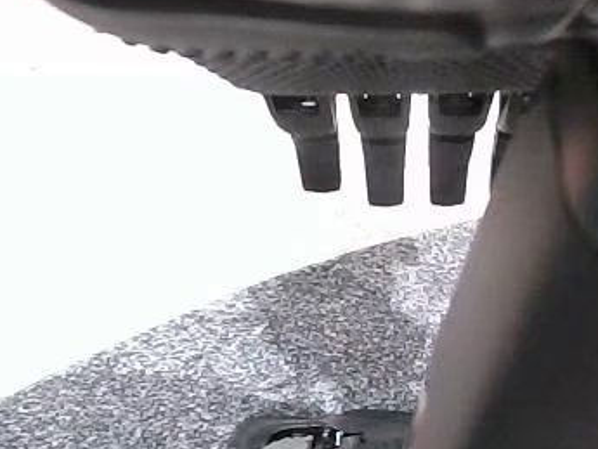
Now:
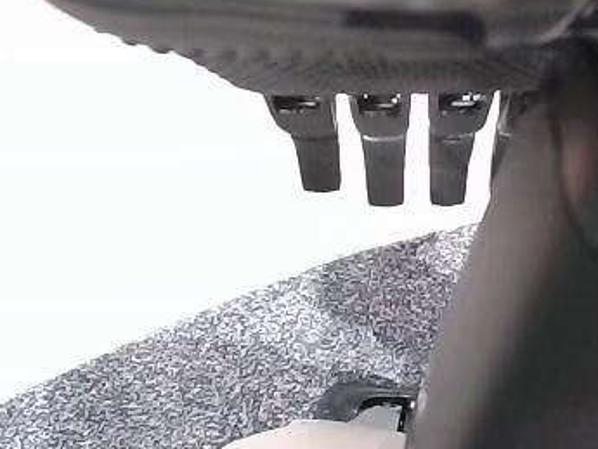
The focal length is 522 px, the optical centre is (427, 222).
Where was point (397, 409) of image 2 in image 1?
[307, 439]
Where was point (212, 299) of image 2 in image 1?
[109, 338]
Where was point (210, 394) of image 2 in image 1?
[107, 441]
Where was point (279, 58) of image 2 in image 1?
on the gripper
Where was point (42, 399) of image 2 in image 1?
out of view
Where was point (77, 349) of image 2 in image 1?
out of view
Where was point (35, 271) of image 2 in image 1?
out of view
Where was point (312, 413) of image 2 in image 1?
out of view
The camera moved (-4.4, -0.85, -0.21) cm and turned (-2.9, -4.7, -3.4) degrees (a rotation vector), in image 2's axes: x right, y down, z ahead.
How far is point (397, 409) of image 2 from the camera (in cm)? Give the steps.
Same point in image 1: (307, 439)
Lens distortion: small
Corrected for the turn = (307, 439) rotated by (2.9, 4.7, 3.4) degrees = (342, 400)
Shift in x = 342 - 397 = -55 px
Pixels from centre = 342 - 427 = -85 px
Depth = (focal length · move right - pixels from centre · move ahead) / shift = (522 · (-4.4) - (-85) · (-0.21)) / (-55) = (-2296.8 - 17.85) / (-55) = -2314.65 / (-55) = 42.1 cm
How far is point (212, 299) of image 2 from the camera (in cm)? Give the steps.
Same point in image 1: (109, 338)
Lens distortion: small
Corrected for the turn = (109, 338) rotated by (2.9, 4.7, 3.4) degrees = (162, 289)
Shift in x = 162 - 212 = -50 px
Pixels from centre = 162 - 427 = -265 px
Depth = (focal length · move right - pixels from centre · move ahead) / shift = (522 · (-4.4) - (-265) · (-0.21)) / (-50) = (-2296.8 - 55.65) / (-50) = -2352.45 / (-50) = 47.0 cm
